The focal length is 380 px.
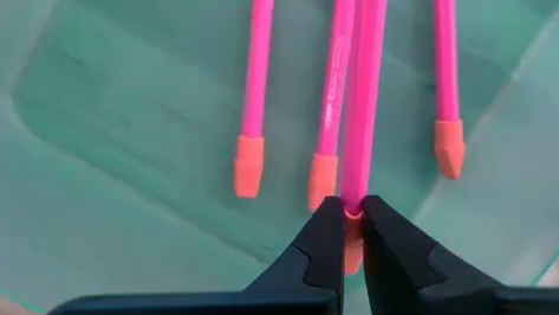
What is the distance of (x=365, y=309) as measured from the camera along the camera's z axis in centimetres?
17.6

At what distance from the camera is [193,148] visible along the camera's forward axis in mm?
163

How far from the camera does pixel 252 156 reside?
0.155 m

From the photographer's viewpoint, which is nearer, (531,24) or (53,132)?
(531,24)

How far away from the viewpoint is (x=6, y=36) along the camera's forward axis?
15.7 cm

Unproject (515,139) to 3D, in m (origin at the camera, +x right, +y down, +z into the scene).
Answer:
(0.102, -0.008, 0.154)

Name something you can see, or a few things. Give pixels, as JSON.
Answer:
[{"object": "long pink pencil", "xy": [365, 64]}]

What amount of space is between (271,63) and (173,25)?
0.041 m

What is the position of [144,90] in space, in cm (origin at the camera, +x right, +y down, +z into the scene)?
(-5.3, -2.7, 15.9)

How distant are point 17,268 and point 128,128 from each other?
3.17 inches

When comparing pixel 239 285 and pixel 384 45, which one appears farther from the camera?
pixel 239 285

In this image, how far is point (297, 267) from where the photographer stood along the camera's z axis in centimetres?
6.7

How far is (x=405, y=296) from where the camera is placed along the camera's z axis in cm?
6.2

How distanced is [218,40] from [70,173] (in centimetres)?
8.3

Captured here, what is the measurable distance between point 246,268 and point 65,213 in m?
0.080

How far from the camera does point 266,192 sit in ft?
0.542

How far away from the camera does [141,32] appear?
0.505 feet
